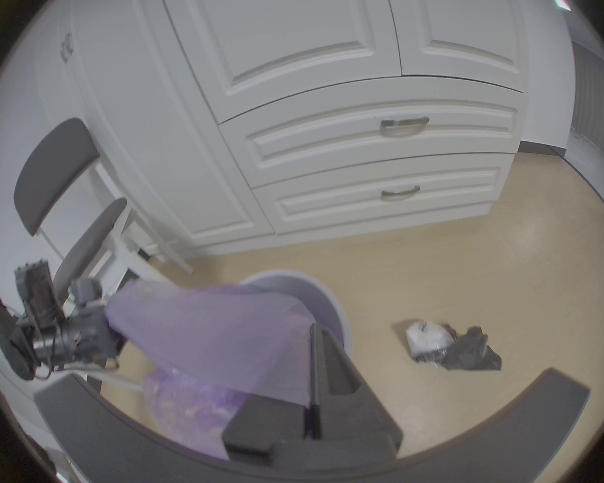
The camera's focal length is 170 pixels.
Would pixel column 300, row 231 be farther from the viewpoint than pixel column 213, row 174? Yes or no?
Yes.
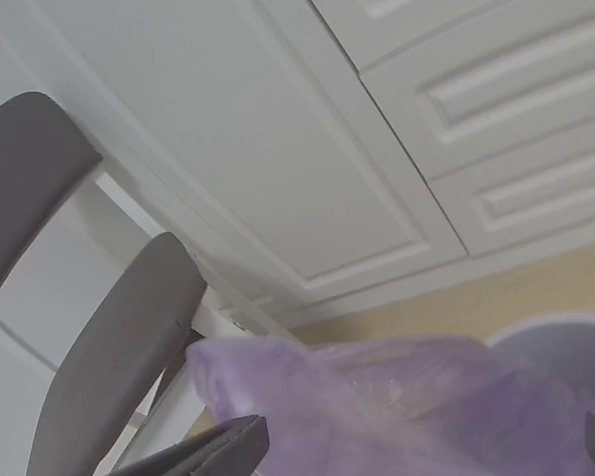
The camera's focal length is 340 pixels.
Would pixel column 576, row 343 be farther from the viewpoint than pixel column 258, row 214? Yes or no?
No.
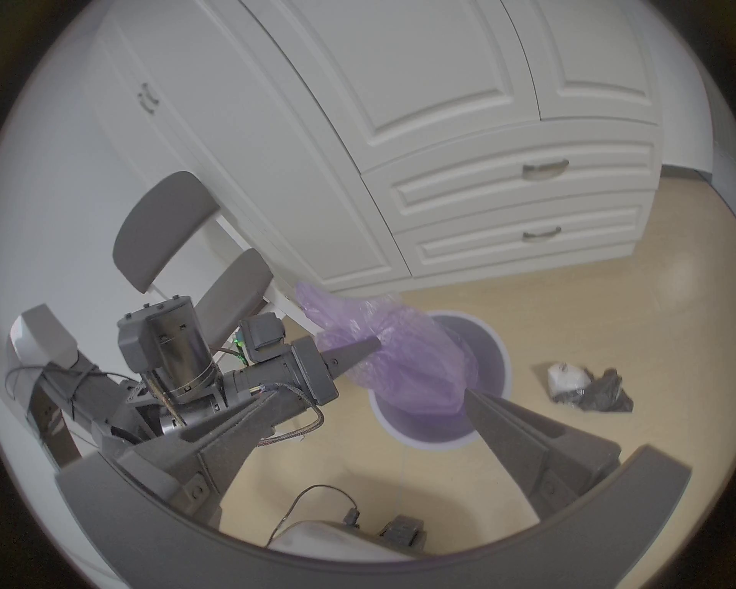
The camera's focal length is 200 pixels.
Would pixel column 327, row 226 be farther from the viewpoint than pixel column 222, row 362? Yes or no?
Yes.
